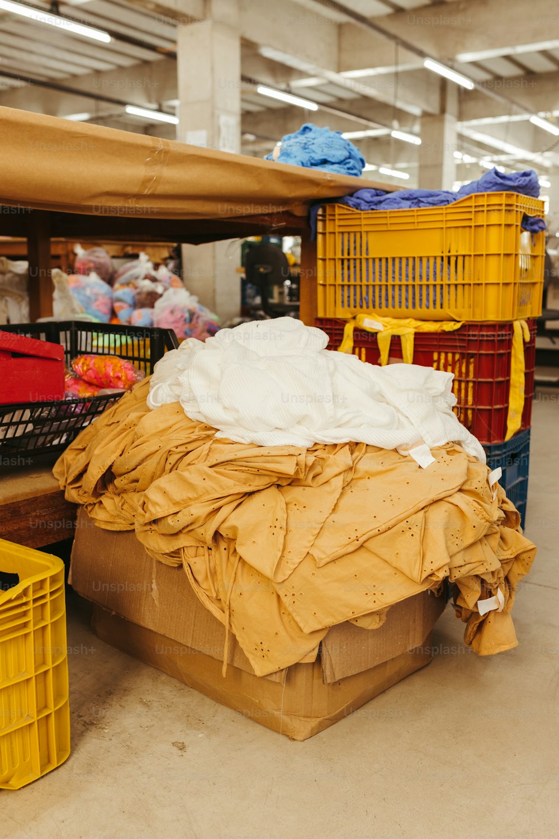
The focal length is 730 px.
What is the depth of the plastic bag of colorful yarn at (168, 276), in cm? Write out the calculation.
Endpoints: (158, 266), (182, 288)
True size ≈ 30.8 cm
Size in the image = √((182 - 158)² + (288 - 266)²) = 33 px
Depth = focal length × true size / size in the image = 730 × 30.8 / 33 = 681.3 cm
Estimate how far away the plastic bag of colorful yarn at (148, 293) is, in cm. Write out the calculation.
Endpoints: (134, 290), (165, 290)
True size ≈ 27.1 cm
Size in the image = 165 - 134 = 31 px
Depth = focal length × true size / size in the image = 730 × 27.1 / 31 = 638.2 cm
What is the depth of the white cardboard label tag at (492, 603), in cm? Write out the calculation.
Endpoints: (478, 612), (504, 597)
True size ≈ 7.5 cm
Size in the image = √((504 - 478)² + (612 - 597)²) = 30 px
Depth = focal length × true size / size in the image = 730 × 7.5 / 30 = 182.5 cm
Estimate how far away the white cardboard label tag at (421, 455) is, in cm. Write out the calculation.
Endpoints: (415, 446), (430, 465)
True size ≈ 6.0 cm
Size in the image = √((430 - 415)² + (465 - 446)²) = 24 px
Depth = focal length × true size / size in the image = 730 × 6.0 / 24 = 182.5 cm
